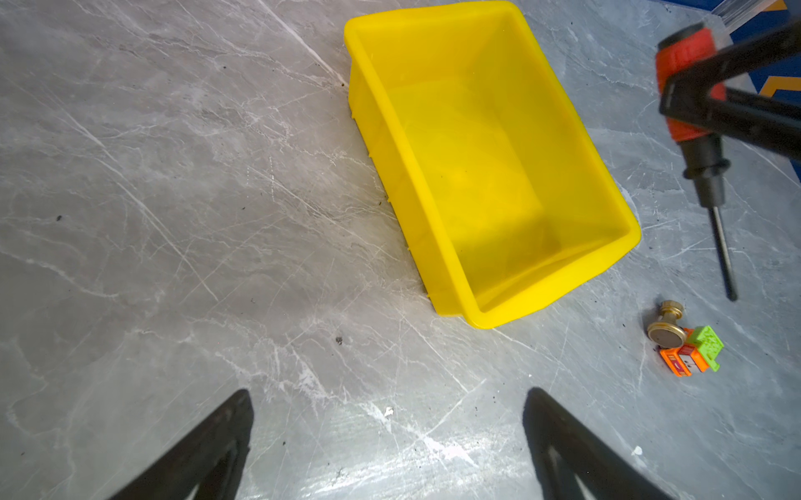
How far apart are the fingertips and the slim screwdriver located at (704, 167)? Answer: Right now, the slim screwdriver located at (704, 167) is 176 mm from the gripper tips.
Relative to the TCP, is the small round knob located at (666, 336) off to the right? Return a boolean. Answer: true
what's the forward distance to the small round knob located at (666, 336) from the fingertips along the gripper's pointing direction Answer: Only counting the approach direction, the small round knob located at (666, 336) is forward of the fingertip plane by 153 mm.
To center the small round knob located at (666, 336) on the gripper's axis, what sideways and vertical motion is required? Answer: The alignment correction needed for the small round knob located at (666, 336) in the gripper's own frame is 283 mm right and 119 mm down.
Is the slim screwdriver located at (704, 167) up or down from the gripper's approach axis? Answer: To aim directly at the slim screwdriver located at (704, 167), the end effector must shift, in its own frame, up.
